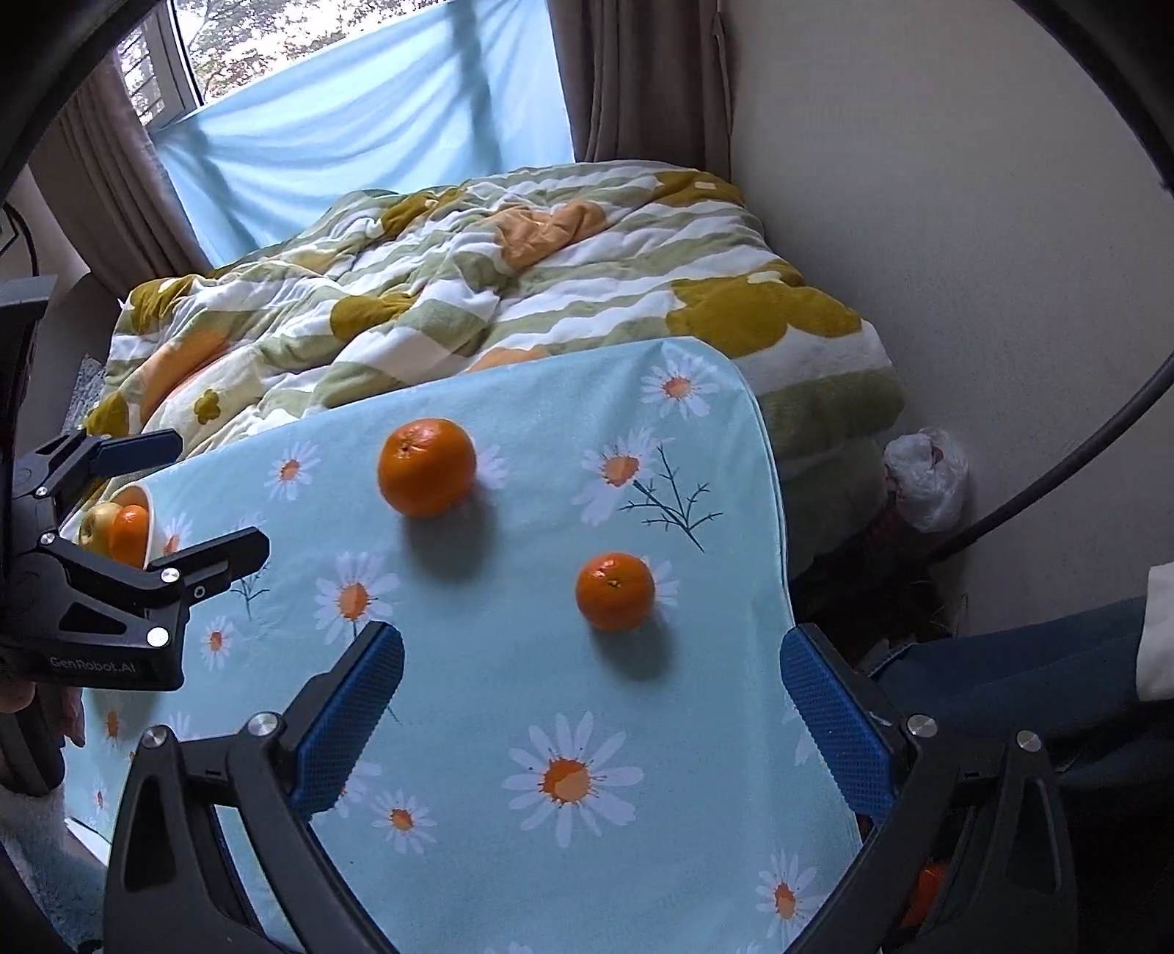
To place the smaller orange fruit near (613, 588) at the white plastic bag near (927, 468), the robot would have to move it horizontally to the right in the image.
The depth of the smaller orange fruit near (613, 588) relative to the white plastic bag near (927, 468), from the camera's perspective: closer.
